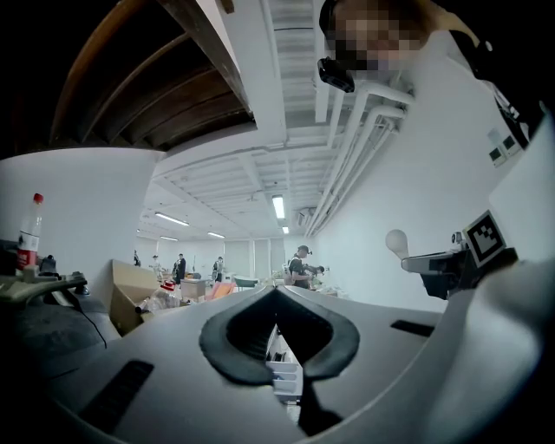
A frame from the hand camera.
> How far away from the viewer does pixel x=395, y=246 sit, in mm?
Seen from the camera, pixel x=395, y=246 lies at a depth of 210mm.
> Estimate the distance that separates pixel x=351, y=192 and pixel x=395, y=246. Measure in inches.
Straight-line distance, pixel x=351, y=192 to pixel x=395, y=246: 89.8in.
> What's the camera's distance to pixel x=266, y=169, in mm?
Measured from the camera, pixel x=266, y=169 is 2040mm away.
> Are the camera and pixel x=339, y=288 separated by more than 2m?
yep
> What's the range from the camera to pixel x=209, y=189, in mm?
The z-distance from the camera to pixel x=209, y=189 is 2460mm.
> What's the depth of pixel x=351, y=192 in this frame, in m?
Pixel x=351, y=192 lies at roughly 2.102m from the camera.
